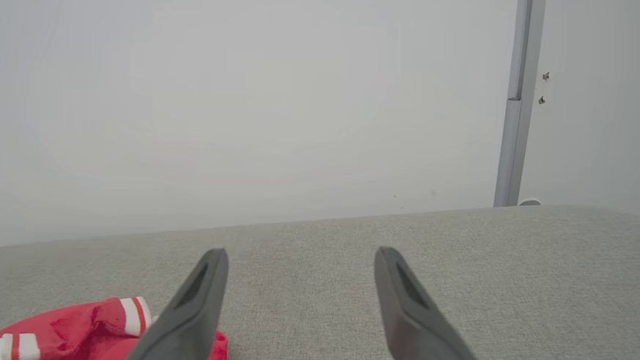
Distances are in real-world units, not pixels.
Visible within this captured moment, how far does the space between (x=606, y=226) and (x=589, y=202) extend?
0.349 metres

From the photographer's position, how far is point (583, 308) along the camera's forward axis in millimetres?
296

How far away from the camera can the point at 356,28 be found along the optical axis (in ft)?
1.823

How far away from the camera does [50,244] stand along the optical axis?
0.489 metres

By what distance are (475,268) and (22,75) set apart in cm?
70.3

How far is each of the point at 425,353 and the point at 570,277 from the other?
332 mm

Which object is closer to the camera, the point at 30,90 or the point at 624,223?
the point at 624,223

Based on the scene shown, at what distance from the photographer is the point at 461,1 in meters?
0.549

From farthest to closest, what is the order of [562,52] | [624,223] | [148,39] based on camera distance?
[562,52]
[148,39]
[624,223]

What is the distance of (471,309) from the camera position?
30.1 cm

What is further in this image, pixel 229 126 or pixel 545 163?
pixel 545 163

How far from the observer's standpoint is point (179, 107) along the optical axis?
58.2cm

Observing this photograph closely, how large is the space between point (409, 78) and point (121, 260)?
482 millimetres

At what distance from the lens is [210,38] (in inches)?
21.66

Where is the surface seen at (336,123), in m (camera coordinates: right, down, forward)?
(0.026, -0.091, 0.603)

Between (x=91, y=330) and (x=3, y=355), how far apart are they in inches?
1.75

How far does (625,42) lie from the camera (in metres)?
0.614

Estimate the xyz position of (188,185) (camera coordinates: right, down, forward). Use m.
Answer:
(-0.232, 0.011, 0.631)

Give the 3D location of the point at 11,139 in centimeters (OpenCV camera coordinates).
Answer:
(-53.3, -7.1, 58.9)

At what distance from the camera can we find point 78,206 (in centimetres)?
63.8

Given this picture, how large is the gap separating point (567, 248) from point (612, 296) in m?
0.077

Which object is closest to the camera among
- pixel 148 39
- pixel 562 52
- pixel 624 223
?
pixel 624 223
